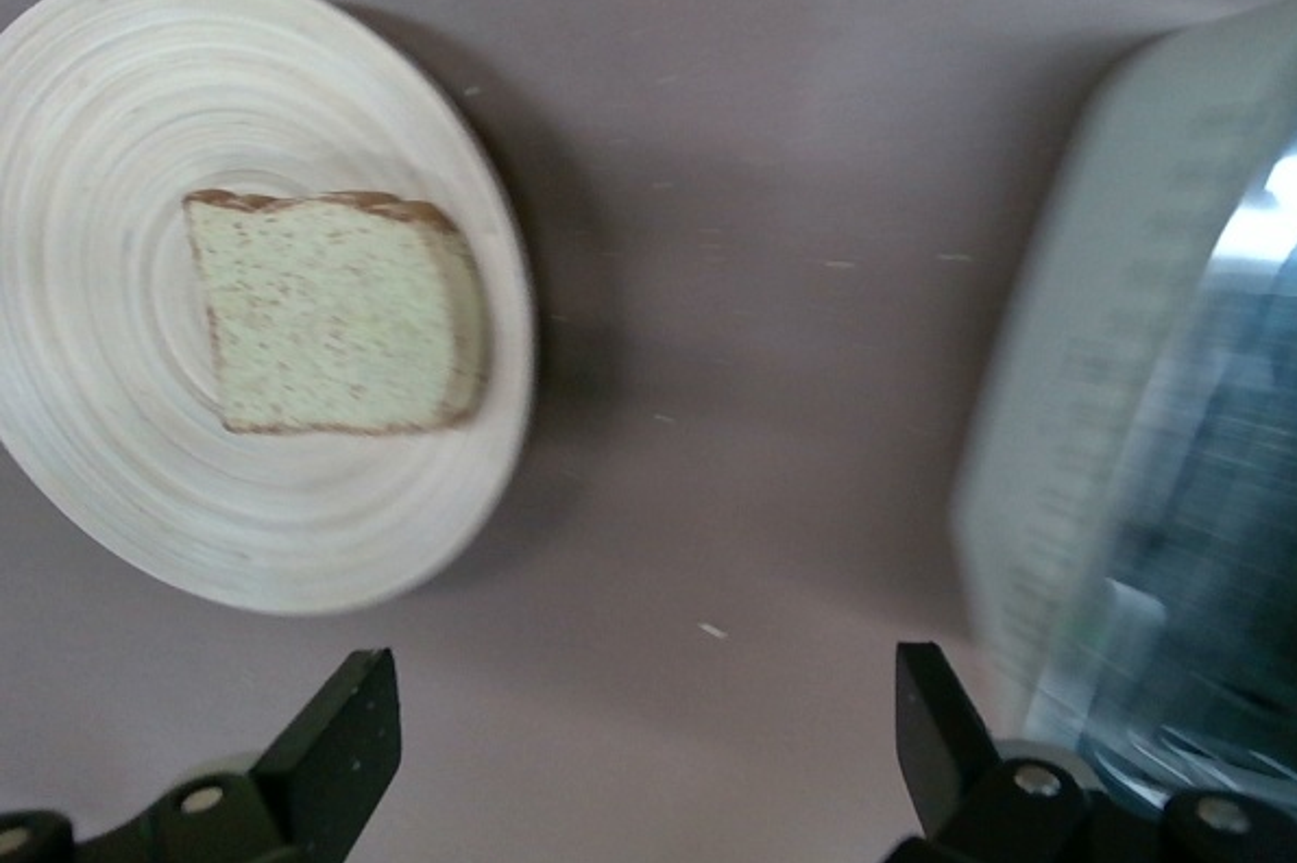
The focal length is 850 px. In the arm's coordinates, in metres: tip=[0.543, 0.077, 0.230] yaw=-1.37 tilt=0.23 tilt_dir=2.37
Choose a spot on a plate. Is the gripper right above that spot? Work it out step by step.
Plate: pixel (162, 81)
Where the gripper would land: (768, 364)
Error right in the picture ≈ -0.269 m
Error up in the picture ≈ 0.128 m
Picture right, in the arm's axes = (cos(yaw), sin(yaw)) = (cos(-1.37), sin(-1.37)) = (0.199, -0.980)
Picture up, in the arm's axes = (-sin(yaw), cos(yaw)) = (0.980, 0.199)
Move = error right × picture right + error up × picture up = -0.269 × (0.199, -0.980) + 0.128 × (0.980, 0.199) = (0.072, 0.289) m
Target = tip + move = (0.543, 0.077) + (0.072, 0.289) = (0.615, 0.366) m
Length of the move = √(0.072² + 0.289²) = 0.298 m
Lined up (within 0.02 m)? 0.298 ≥ 0.02, so no
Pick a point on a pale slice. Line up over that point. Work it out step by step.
Pale slice: pixel (341, 295)
Where the gripper would land: (768, 364)
Error right in the picture ≈ -0.190 m
Error up in the picture ≈ 0.033 m
Picture right, in the arm's axes = (cos(yaw), sin(yaw)) = (cos(-1.37), sin(-1.37)) = (0.199, -0.980)
Picture up, in the arm's axes = (-sin(yaw), cos(yaw)) = (0.980, 0.199)
Move = error right × picture right + error up × picture up = -0.190 × (0.199, -0.980) + 0.033 × (0.980, 0.199) = (-0.005, 0.193) m
Target = tip + move = (0.543, 0.077) + (-0.005, 0.193) = (0.538, 0.270) m
Length of the move = √((-0.005)² + 0.193²) = 0.193 m
Lined up before moving (within 0.02 m)? 0.193 ≥ 0.02, so no
